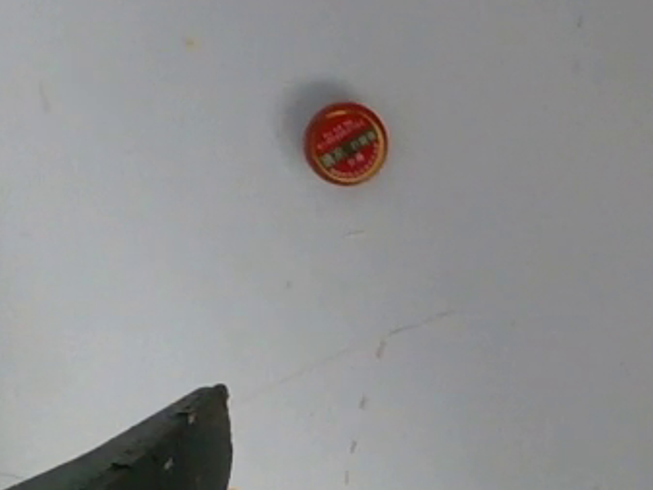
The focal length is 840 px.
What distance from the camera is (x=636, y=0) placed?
0.278 metres

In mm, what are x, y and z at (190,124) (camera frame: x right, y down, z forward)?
(-40, -36, 267)

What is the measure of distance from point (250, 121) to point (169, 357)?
0.258 ft

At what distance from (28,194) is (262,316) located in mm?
78

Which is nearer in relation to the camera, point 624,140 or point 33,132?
point 33,132

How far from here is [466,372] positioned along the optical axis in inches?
11.19

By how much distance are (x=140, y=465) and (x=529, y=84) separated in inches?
8.18

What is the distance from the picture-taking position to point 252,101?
268mm

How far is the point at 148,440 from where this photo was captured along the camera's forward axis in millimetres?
119

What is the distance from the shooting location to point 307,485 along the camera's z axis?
0.924ft

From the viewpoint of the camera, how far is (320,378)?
27.9cm

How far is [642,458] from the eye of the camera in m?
0.295

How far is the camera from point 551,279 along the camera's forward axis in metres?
0.285

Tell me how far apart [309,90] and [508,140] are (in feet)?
0.223

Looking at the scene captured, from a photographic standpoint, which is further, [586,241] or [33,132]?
[586,241]

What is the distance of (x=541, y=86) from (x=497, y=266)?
0.205ft

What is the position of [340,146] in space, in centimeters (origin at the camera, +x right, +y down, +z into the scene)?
(0.5, -3.0, 26.5)

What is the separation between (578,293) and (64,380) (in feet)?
0.562

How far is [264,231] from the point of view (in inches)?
10.71

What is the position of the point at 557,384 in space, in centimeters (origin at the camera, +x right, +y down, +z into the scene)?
(8.3, 5.0, 28.9)
